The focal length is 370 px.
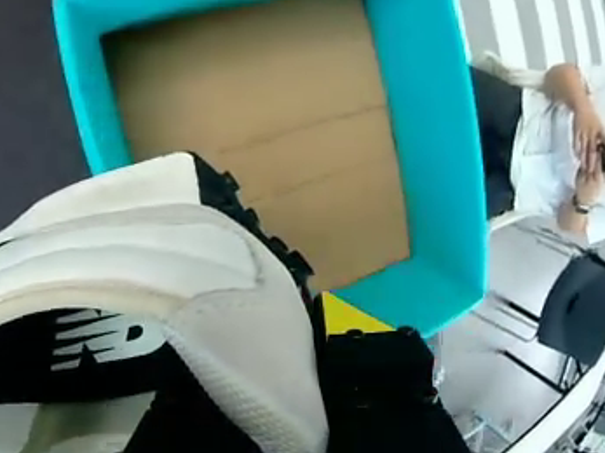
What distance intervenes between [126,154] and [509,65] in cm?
104.9

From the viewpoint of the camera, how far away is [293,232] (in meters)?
0.411

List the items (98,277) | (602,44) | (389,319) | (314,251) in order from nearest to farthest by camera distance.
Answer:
(98,277) → (389,319) → (314,251) → (602,44)

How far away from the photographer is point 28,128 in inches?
11.06

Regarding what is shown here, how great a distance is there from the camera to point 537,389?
2689mm

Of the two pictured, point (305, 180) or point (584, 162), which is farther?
point (584, 162)

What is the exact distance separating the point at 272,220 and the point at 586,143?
769 mm

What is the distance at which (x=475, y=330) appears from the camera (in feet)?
6.250

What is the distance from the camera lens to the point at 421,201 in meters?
0.416

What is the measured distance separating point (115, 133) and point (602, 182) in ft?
3.259

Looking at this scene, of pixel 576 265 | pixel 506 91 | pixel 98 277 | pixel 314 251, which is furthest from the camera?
pixel 576 265

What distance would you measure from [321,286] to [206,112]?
0.803ft

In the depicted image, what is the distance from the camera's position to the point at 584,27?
5.273ft

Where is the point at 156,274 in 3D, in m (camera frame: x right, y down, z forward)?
(-0.032, 0.012, 0.077)

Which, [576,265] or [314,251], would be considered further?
[576,265]

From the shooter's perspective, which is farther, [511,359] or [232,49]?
[511,359]

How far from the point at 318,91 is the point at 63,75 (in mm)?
266

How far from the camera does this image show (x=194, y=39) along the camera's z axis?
12.18 inches

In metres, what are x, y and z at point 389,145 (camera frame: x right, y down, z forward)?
(0.104, -0.094, 0.418)

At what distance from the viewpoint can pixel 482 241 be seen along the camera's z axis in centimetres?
33.7

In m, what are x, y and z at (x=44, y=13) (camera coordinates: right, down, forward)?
(-0.258, -0.196, 0.248)

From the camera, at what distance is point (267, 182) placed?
1.255 feet

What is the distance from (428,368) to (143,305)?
0.066 meters
